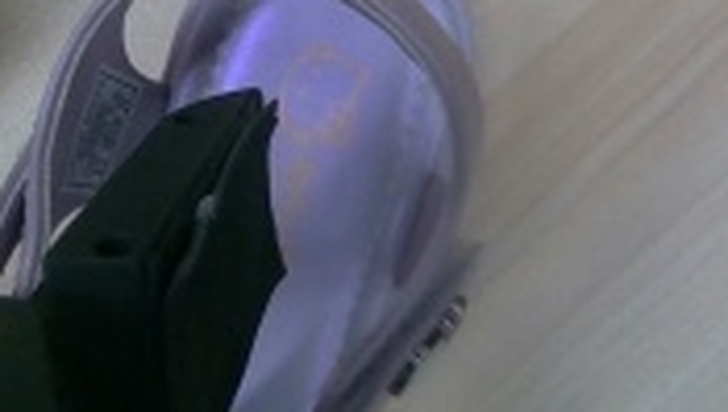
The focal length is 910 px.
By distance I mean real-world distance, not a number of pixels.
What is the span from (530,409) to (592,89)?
0.068m

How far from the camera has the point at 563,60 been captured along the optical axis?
0.584ft

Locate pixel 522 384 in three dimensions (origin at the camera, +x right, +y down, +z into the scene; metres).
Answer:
(0.033, 0.037, 0.191)

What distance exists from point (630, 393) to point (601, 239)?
0.111ft

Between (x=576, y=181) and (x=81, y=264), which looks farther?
(x=576, y=181)

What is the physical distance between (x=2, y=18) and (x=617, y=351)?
0.455 ft

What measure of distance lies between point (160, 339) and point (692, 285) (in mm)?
143

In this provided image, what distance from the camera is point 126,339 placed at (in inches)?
2.81

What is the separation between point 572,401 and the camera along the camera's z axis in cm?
19.2

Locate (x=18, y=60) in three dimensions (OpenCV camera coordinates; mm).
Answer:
(-65, -28, 175)

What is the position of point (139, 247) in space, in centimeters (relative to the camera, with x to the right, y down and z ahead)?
(-1.7, 0.3, 7.3)

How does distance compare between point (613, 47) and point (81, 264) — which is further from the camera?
point (613, 47)

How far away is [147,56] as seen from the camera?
0.174 metres

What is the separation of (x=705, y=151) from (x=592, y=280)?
35 mm

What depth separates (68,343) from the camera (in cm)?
7.2

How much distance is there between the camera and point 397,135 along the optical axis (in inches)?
5.74

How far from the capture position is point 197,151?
0.087 metres

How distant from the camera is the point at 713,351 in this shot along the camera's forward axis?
0.624 feet

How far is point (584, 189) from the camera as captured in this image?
0.183m

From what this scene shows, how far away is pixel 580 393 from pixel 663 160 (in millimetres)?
52
